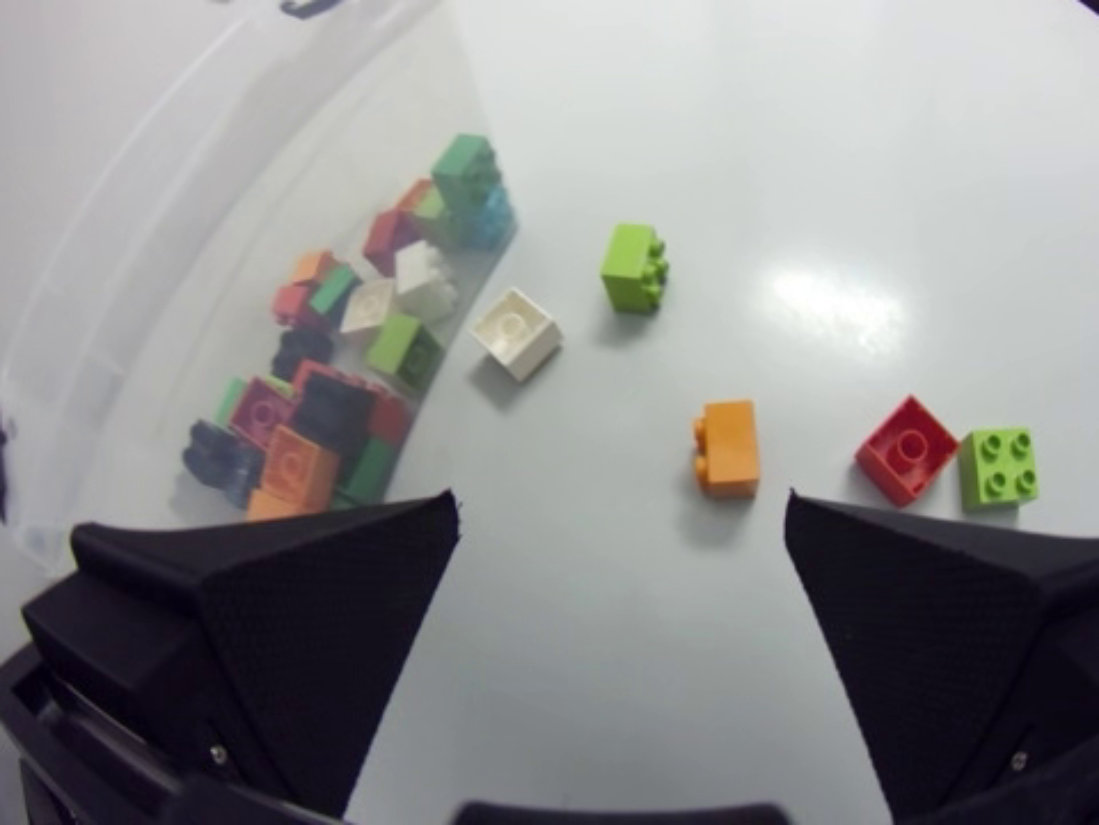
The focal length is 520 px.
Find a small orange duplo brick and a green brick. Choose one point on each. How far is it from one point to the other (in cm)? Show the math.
Small orange duplo brick: at (724, 431), depth ≈ 19.1 cm
Green brick: at (994, 457), depth ≈ 17.3 cm
Offset across the image ≈ 11.7 cm
Depth offset = 19.1 − 17.3 = 1.8 cm
Distance = √(offset across the image² + depth offset²) = √(11.7² + 1.8²) = 11.8 cm
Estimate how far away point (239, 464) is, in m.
0.15
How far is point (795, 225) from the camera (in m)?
0.26
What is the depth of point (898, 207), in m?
0.26
